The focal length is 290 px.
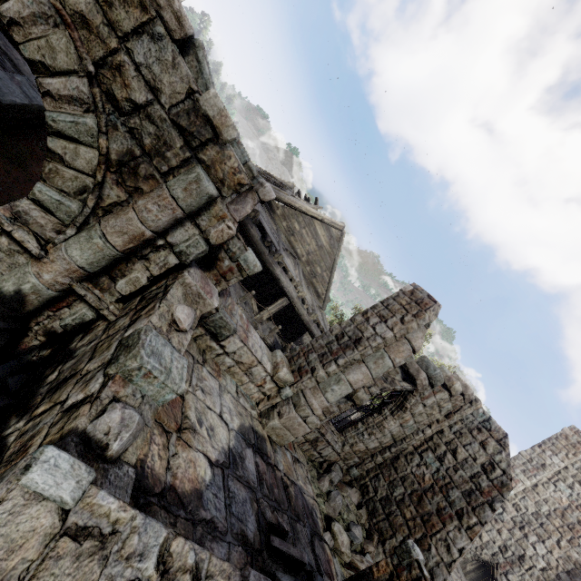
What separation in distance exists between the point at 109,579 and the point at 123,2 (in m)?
4.73

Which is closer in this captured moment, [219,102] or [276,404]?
[219,102]

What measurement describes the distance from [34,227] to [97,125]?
1.52 meters

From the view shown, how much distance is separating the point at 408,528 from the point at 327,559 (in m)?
3.61

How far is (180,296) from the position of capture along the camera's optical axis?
4.34 metres

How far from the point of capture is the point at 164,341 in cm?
363

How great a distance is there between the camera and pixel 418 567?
13.3 ft

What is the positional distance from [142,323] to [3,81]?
7.31m

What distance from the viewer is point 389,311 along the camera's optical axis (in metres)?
7.94

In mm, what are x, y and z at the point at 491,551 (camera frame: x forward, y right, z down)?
(14445, 9999, 12978)

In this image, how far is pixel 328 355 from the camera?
7.77 metres

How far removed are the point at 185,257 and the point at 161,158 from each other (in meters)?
1.33

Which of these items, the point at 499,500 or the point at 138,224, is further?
the point at 499,500

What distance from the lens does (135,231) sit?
376 centimetres

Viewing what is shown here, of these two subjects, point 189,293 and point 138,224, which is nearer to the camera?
point 138,224

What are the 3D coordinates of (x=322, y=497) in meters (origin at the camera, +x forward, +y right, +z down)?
(8.41, 0.93, 5.98)

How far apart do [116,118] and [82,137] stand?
0.45 meters

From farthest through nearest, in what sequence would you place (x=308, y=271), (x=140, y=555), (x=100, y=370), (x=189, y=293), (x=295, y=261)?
(x=308, y=271), (x=295, y=261), (x=189, y=293), (x=100, y=370), (x=140, y=555)

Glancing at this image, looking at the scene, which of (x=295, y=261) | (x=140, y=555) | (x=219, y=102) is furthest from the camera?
(x=295, y=261)

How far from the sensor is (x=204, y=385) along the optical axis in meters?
5.66

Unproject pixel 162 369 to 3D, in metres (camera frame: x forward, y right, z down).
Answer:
(3.28, -1.44, 0.90)

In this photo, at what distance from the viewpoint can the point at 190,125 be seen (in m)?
3.57

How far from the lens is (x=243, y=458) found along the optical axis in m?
5.53
